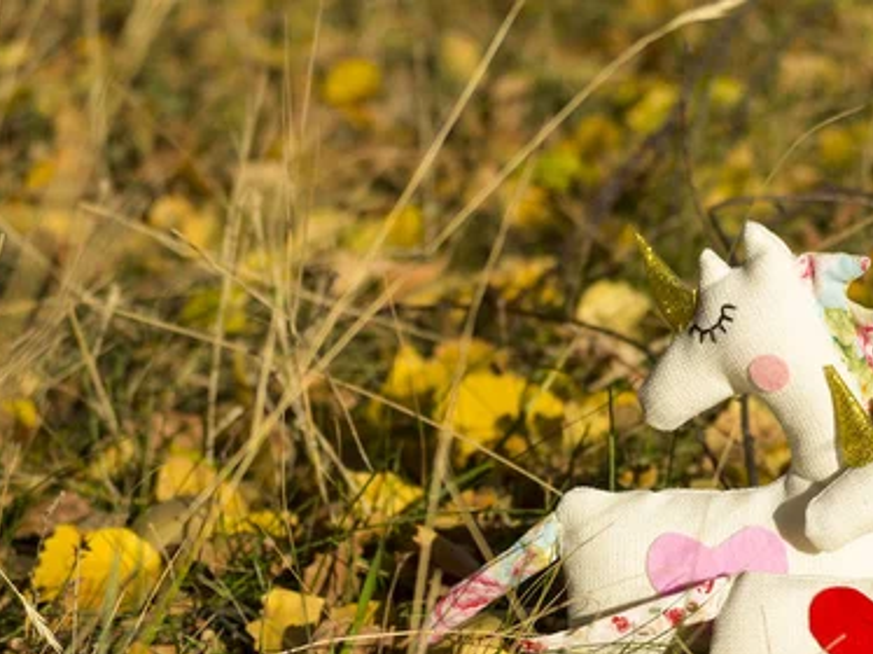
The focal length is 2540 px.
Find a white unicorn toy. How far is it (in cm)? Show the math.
Pixel: (715, 529)
Endpoints: (570, 645), (864, 262)
Size in pixels = √((864 - 570)² + (645 - 262)²) = 483 px
Physical size ≈ 22.9 cm
Depth = focal length · physical size / size in pixels = 2540 · 22.9 / 483 = 120.4 cm
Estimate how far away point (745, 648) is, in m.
1.168
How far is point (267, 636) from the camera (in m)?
1.336
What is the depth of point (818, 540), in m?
1.171
